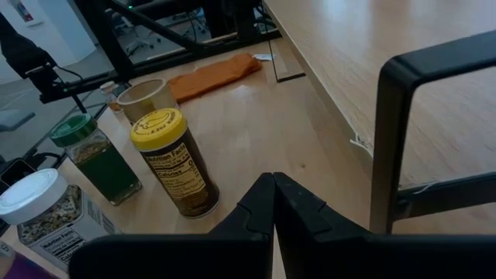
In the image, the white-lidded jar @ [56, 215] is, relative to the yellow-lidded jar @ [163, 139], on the left.
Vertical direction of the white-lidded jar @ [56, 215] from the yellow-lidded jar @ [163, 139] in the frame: down
